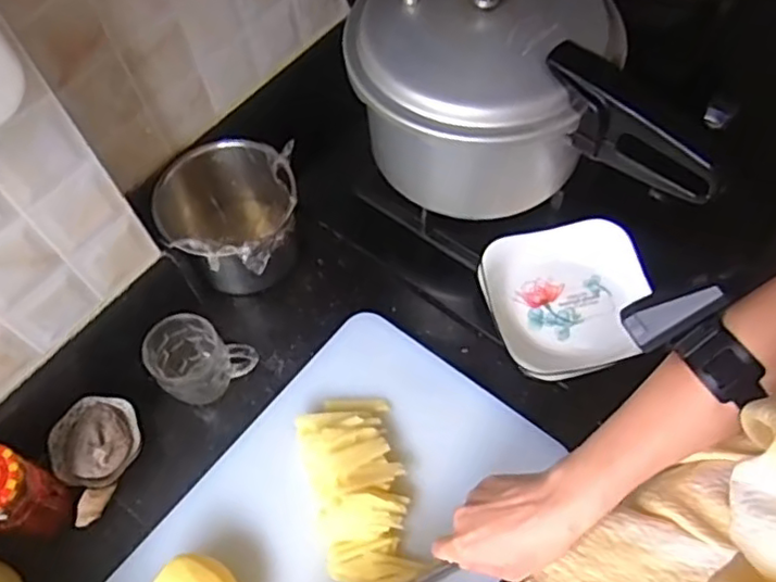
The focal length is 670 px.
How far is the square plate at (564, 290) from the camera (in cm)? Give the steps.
Opposite edges: (492, 319), (645, 273)
Actual size ≈ 17.7 cm
Size in pixels = sqrt((645 - 492)^2 + (319 - 273)^2) = 160 px
Distance from the camera = focal length * actual size / size in pixels = 670 * 17.7 / 160 = 74.1 cm
